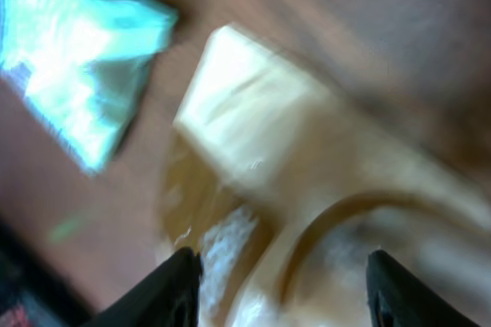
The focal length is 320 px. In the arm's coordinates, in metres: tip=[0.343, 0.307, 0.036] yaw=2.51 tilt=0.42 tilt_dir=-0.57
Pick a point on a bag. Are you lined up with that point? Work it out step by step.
Bag: pixel (304, 169)
Spot straight below the gripper: (319, 217)
Offset right in the image ≈ -0.009 m
Offset up in the image ≈ 0.014 m
Image right, in the arm's axes = (cos(yaw), sin(yaw)) = (cos(2.51), sin(2.51)) = (-0.807, 0.590)
Image up, in the arm's axes = (-sin(yaw), cos(yaw)) = (-0.590, -0.807)
Move = offset right × image right + offset up × image up = -0.009 × (-0.807, 0.590) + 0.014 × (-0.590, -0.807) = (-0.001, -0.017) m
Goal = tip + move = (0.343, 0.307) + (-0.001, -0.017) = (0.342, 0.290) m
Distance to move = √((-0.001)² + (-0.017)²) = 0.017 m
Lined up (within 0.02 m)? 0.017 < 0.02, so yes
